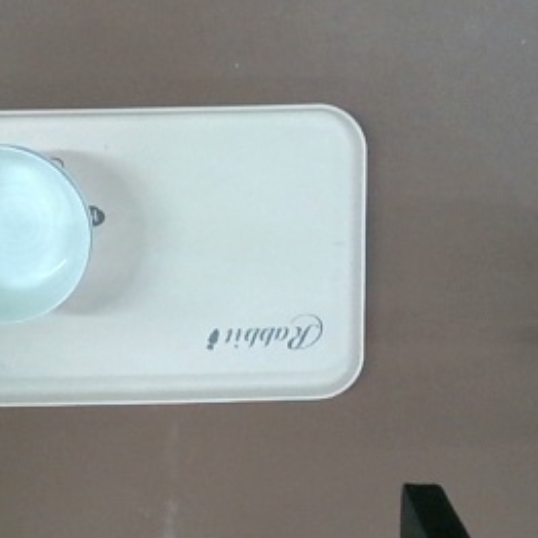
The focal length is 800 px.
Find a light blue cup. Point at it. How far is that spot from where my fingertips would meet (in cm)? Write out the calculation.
Where the fingertips would meet: pixel (170, 502), depth ~ 16.4 cm
Light blue cup: pixel (1, 228), depth ~ 56.4 cm
Forward = object depth - fingertip depth = 56.4 - 16.4 = 40.0 cm
Right of the fingertips ~ -14.5 cm
Down from the fingertips ~ -4.3 cm
Straight-line distance = sqrt(forward**2 + right**2 + down**2) = sqrt(40.0**2 + (-14.5)**2 + (-4.3)**2) = 42.8 cm
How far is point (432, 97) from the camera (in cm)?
56.9
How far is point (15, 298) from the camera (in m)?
0.56
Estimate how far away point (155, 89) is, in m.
0.56
